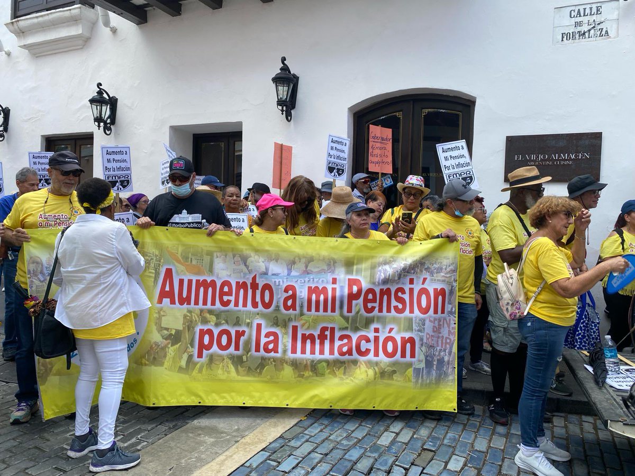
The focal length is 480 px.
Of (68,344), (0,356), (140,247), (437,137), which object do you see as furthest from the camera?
(437,137)

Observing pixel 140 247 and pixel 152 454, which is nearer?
pixel 152 454

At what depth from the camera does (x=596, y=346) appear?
4.18 m

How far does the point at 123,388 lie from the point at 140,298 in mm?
1151

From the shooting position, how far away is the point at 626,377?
366 centimetres

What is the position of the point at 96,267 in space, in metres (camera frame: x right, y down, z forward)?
(-1.37, 0.18, 3.00)

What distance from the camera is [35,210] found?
3.84 metres

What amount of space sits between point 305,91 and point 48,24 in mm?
5950

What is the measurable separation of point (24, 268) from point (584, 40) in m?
6.59

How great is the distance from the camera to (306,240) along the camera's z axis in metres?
4.02

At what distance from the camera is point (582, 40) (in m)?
6.01

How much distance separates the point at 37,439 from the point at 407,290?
9.70 feet

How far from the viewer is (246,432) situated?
360 centimetres

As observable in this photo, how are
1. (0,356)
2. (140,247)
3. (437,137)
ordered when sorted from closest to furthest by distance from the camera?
(140,247)
(0,356)
(437,137)

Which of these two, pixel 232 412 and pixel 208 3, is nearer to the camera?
pixel 232 412

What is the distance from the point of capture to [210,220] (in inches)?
163

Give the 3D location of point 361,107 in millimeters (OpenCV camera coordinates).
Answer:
(682, -2020, 7477)

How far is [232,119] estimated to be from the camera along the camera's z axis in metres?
8.23

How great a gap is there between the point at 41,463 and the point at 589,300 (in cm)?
501

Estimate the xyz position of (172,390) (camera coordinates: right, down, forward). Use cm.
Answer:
(-116, 122, 386)

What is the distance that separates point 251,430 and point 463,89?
17.1ft

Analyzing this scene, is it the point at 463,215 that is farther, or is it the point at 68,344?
the point at 463,215

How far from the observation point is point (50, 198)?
389cm
